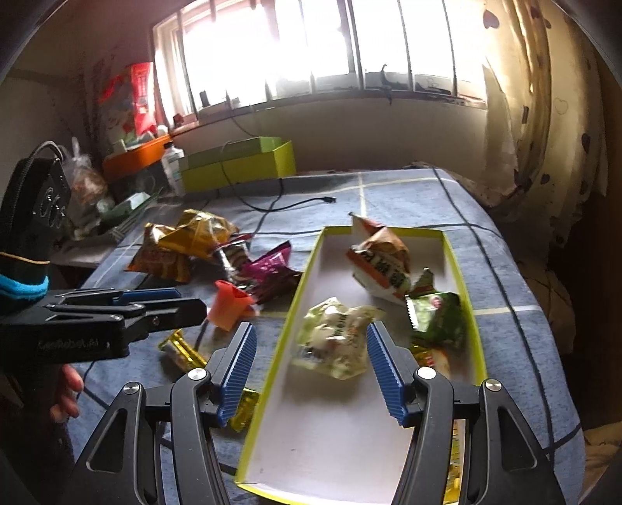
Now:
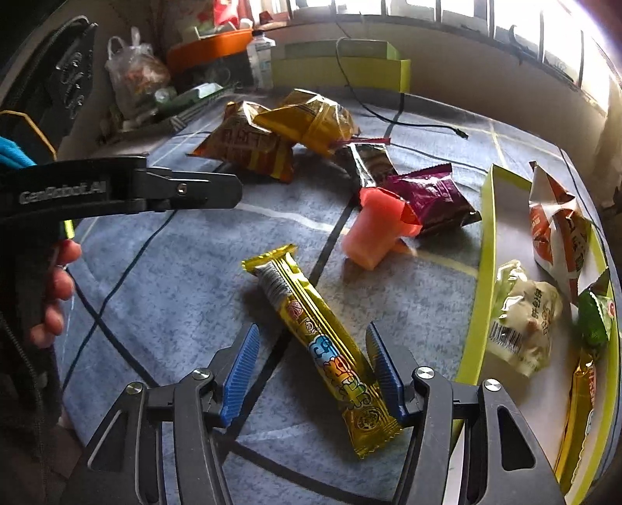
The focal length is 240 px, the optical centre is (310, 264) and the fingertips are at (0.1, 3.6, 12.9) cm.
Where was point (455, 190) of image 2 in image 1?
[279, 264]
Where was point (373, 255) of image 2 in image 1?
[224, 323]
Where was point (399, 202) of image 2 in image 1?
[230, 287]
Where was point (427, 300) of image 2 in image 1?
[265, 342]
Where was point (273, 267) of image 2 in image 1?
[170, 343]
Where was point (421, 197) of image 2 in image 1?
[258, 275]
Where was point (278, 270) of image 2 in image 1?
[172, 345]
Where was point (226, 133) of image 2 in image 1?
[145, 252]
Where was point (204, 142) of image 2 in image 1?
[134, 258]
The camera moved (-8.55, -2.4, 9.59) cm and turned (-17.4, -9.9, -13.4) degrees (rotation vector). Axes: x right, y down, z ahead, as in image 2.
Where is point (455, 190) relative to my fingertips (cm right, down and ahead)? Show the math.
Same point in image 1: (279, 264)
Lens distortion: too large to triangulate
Depth ≈ 14.7 cm
Right of the camera ≈ 10.7 cm
Down from the camera ≈ -5.4 cm
Offset = (right, down, depth) - fingertips = (10.7, -5.4, 14.7) - (0.1, 3.6, 12.9) = (10.6, -9.0, 1.8) cm
Between the fingers? no
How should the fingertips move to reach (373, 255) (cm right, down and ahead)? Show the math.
Same point in image 1: (224, 323)
Lens distortion: too large to triangulate
Depth ≈ 14.2 cm
Right of the camera = (x - centre x) × depth / focal length = (373 - 310) × 14.2 / 240 = 3.7 cm
Down from the camera = (y - centre y) × depth / focal length = (255 - 264) × 14.2 / 240 = -0.5 cm
Offset = (right, down, depth) - fingertips = (3.7, -0.5, 14.2) - (0.1, 3.6, 12.9) = (3.6, -4.1, 1.3) cm
Between the fingers? no
